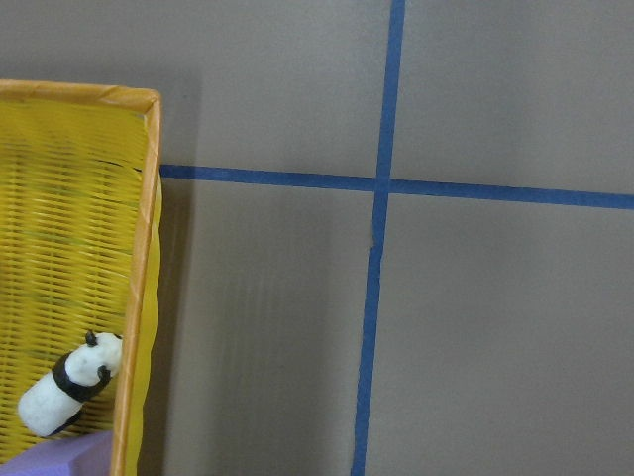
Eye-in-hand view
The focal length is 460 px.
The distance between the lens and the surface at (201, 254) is 345 mm.
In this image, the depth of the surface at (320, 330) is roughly 336 mm.
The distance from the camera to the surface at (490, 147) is 325 mm.
